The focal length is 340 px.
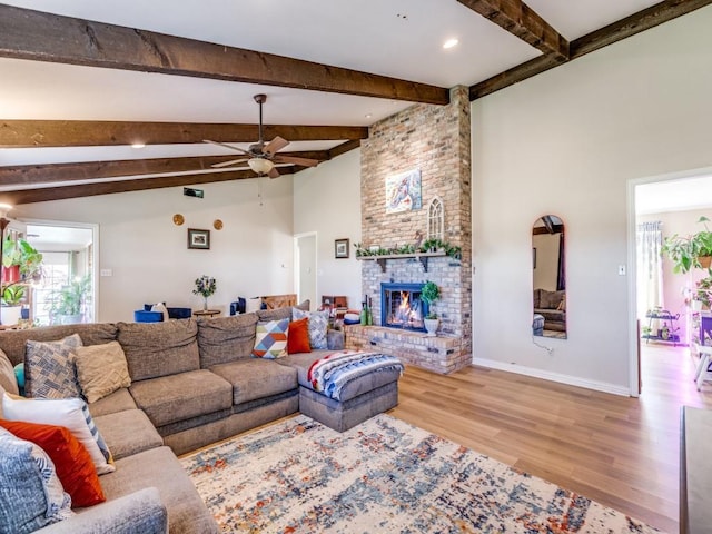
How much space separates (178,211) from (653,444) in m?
7.32

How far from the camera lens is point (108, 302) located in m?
5.79

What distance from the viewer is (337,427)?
112 inches

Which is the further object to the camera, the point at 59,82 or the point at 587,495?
the point at 59,82

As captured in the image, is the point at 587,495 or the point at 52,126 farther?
the point at 52,126

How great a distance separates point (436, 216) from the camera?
501 centimetres

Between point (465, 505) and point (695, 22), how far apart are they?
182 inches

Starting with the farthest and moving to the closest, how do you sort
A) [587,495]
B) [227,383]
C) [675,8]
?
[675,8], [227,383], [587,495]

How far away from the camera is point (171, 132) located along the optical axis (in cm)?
406

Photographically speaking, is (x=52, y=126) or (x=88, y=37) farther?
(x=52, y=126)

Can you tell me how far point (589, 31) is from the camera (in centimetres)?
372

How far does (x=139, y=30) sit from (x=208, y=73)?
51 cm

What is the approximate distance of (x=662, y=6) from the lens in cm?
329

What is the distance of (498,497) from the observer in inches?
79.9

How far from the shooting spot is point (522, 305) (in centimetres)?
443

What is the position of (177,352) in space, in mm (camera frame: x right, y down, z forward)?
(-1565, 746, 3000)

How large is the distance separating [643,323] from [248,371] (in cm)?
728

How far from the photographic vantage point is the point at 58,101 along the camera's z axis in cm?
307

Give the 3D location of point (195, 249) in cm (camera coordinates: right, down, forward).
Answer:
(-318, -34, 678)

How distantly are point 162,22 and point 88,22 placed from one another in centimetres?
47

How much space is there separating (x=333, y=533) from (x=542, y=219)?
13.1 feet

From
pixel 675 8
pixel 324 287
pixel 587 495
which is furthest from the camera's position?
pixel 324 287

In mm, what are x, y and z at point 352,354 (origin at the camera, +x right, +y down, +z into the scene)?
(-37, 836, 3277)
